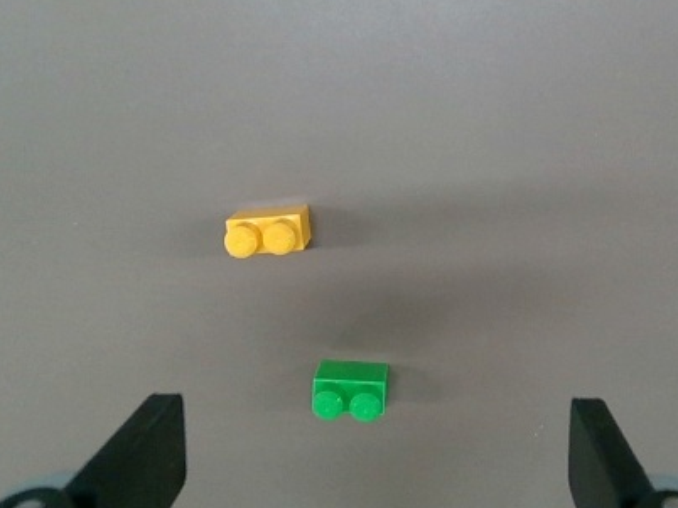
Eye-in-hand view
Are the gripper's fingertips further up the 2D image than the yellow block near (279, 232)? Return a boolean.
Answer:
False
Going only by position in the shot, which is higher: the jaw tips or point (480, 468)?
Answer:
The jaw tips
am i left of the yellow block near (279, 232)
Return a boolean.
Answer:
False
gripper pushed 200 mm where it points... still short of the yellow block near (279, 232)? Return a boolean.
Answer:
True
